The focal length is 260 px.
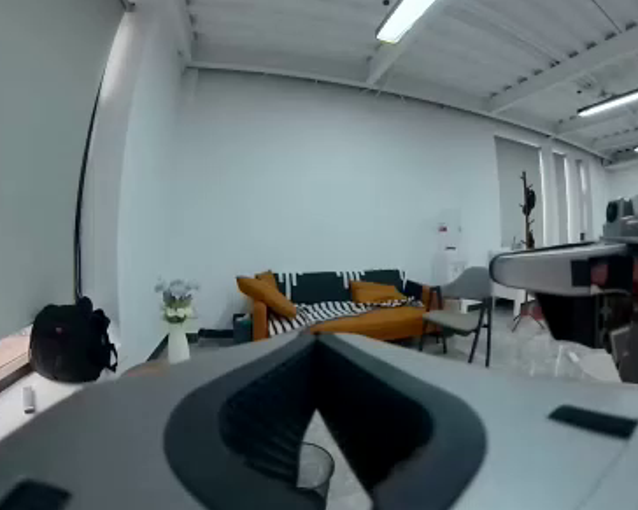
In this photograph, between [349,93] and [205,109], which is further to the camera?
[349,93]

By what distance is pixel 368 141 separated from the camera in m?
2.709

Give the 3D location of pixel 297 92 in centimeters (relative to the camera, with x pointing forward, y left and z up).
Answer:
(244.3, 22.7, 170.6)

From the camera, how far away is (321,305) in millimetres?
2375

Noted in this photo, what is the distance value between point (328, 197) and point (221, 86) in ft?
5.235

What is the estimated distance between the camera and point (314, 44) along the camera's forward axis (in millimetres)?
2076

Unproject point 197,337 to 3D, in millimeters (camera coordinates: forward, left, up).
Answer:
(2407, 1147, -815)

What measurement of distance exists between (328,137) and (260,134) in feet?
2.356

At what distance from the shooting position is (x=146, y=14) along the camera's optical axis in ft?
3.628

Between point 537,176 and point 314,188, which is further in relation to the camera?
point 537,176

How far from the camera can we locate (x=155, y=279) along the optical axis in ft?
6.404

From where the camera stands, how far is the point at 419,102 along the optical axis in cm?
284.3

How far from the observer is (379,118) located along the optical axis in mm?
2717

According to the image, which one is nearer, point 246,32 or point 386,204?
point 246,32

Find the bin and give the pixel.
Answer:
(316, 468)

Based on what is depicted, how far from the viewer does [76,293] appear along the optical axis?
1.227 meters

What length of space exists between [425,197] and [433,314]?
1.530 metres

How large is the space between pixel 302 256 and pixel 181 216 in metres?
1.234
